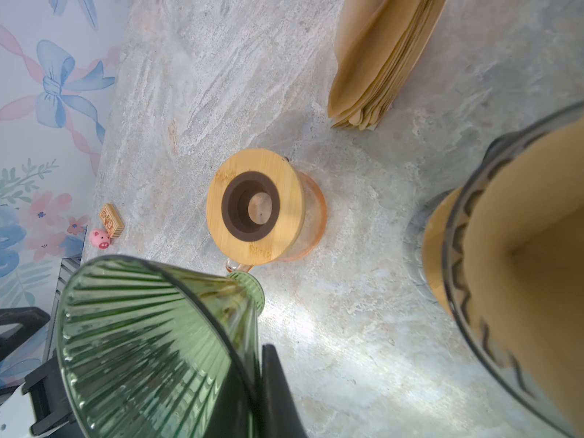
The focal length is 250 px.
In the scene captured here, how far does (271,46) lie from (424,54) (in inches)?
7.22

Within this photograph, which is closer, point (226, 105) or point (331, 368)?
point (331, 368)

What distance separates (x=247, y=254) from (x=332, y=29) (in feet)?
0.898

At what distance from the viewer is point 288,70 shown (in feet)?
1.061

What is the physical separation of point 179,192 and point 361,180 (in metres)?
0.277

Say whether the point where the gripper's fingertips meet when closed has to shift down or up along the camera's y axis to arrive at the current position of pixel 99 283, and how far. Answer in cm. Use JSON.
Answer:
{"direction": "up", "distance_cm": 2.5}

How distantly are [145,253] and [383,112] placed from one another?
1.335ft

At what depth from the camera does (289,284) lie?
12.26 inches

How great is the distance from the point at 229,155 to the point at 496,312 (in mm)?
323

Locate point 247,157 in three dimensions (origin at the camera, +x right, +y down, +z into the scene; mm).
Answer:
(-43, -53, 223)

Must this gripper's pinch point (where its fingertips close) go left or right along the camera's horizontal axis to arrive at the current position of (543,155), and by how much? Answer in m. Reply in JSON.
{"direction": "right", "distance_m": 0.099}

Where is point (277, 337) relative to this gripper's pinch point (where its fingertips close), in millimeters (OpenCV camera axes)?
(-5, 91, 220)

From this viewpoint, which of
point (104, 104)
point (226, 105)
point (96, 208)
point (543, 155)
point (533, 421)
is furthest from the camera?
point (104, 104)

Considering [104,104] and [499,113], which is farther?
[104,104]

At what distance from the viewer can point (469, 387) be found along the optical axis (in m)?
0.251

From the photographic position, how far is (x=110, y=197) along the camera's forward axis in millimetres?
441

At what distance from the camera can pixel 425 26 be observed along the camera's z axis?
19.6 centimetres

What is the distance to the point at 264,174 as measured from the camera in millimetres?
216

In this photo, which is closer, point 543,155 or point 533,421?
point 543,155

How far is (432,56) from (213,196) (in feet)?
0.841

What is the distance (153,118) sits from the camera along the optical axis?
1.336ft

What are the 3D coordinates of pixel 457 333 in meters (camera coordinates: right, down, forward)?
(0.151, 0.100, 0.256)

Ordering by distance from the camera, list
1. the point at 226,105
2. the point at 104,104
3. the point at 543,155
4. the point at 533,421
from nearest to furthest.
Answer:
the point at 543,155 < the point at 533,421 < the point at 226,105 < the point at 104,104

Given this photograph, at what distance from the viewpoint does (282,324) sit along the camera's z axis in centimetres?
31.2

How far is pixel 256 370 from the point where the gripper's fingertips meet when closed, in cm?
2.2

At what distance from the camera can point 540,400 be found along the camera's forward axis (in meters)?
0.095

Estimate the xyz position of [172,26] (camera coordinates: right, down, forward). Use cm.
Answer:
(-20.9, -31.6, 40.0)
